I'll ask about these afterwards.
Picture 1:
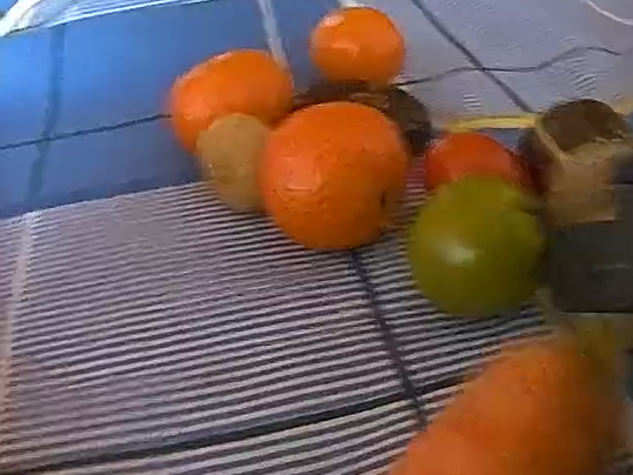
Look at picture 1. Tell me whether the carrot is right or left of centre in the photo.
Right.
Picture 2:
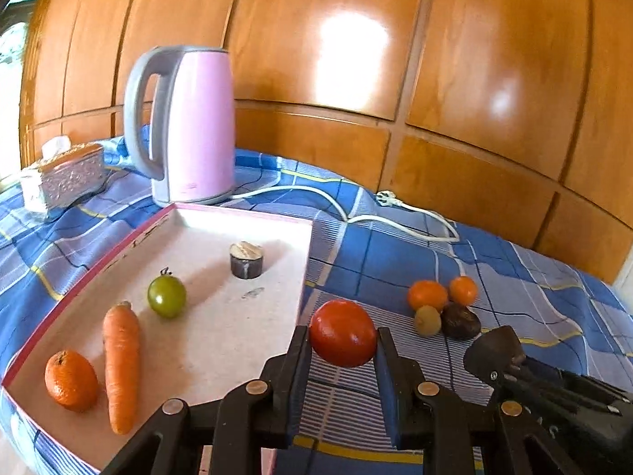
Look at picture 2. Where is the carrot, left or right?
Left.
